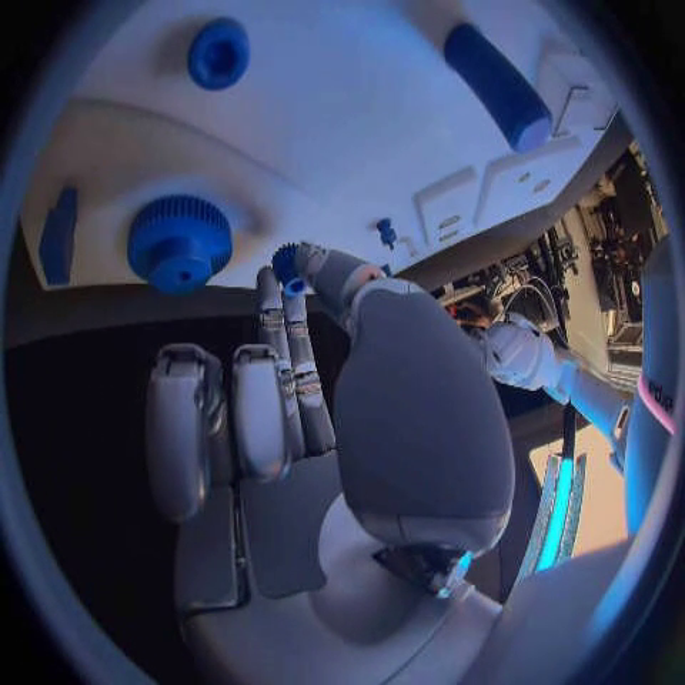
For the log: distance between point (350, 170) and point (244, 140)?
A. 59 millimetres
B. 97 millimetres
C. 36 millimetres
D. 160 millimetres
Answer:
A.
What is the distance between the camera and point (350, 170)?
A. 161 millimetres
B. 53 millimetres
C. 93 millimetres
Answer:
C.
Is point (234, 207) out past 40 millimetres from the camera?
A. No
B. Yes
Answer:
B.
